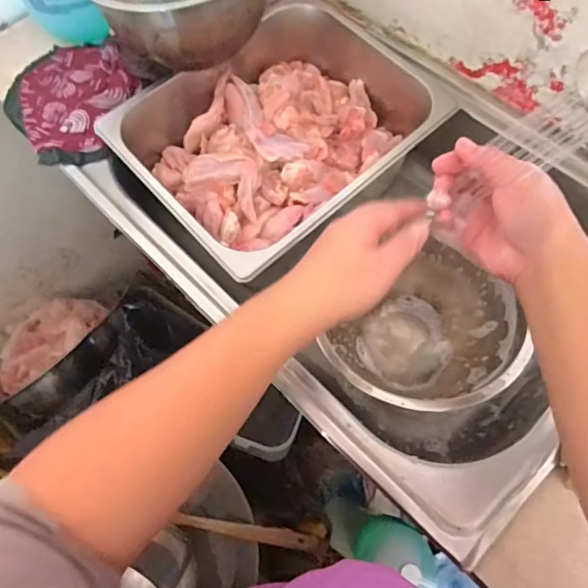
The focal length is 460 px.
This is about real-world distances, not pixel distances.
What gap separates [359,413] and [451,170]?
284 millimetres

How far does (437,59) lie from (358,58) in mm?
105

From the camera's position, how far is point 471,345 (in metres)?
0.522

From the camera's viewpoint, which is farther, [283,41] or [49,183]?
[49,183]

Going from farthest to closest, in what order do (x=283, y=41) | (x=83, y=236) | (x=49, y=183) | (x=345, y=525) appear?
(x=345, y=525) > (x=83, y=236) > (x=49, y=183) > (x=283, y=41)

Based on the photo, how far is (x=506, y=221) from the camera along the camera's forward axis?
325mm

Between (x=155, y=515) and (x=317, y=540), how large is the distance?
37.08 inches

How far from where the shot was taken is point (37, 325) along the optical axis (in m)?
1.002

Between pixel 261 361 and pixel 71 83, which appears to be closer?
pixel 261 361

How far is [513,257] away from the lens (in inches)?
13.05

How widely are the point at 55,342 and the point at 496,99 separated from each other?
0.903m

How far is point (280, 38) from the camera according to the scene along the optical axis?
59.7cm

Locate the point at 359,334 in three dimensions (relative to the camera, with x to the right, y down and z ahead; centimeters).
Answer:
(7.9, 4.9, 56.0)

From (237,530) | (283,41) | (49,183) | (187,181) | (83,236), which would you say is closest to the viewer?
(187,181)

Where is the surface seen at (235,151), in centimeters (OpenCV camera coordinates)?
(-7.0, -17.2, 55.6)

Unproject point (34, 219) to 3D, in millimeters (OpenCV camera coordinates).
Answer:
(-501, -144, 885)

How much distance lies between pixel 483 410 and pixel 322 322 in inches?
11.27

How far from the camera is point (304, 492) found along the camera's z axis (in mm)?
871

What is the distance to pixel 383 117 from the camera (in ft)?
2.000

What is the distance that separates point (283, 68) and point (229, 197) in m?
0.199

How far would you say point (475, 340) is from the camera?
0.519 metres

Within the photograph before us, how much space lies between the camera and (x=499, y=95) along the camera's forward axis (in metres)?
0.525

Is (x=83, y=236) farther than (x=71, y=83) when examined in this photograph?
Yes
